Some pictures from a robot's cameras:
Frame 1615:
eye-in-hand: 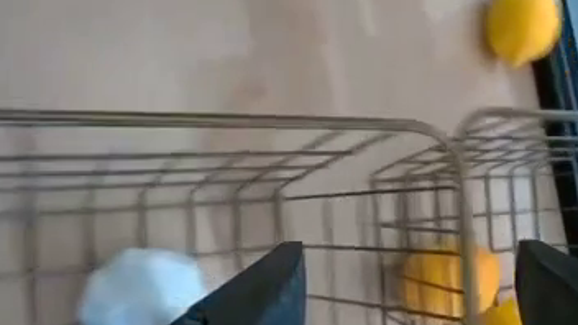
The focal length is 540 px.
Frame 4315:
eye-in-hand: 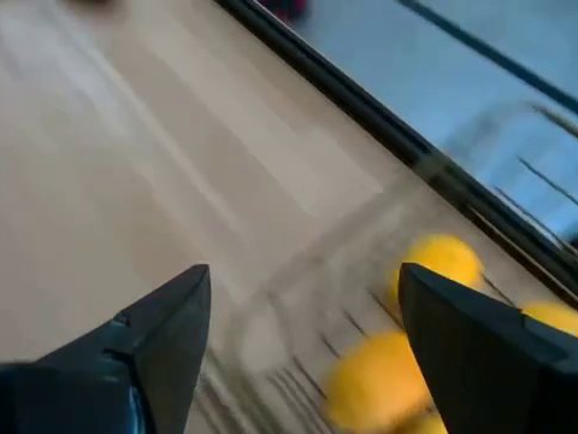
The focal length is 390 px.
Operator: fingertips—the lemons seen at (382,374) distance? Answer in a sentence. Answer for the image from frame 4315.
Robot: Measured from the fingertips, the lemons seen at (382,374) is 16.0 cm away.
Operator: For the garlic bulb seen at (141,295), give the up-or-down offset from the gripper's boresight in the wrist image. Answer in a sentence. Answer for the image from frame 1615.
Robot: Aligning the fingers with the garlic bulb seen at (141,295), as seen in the wrist camera, takes a vertical move of 7.8 cm down.
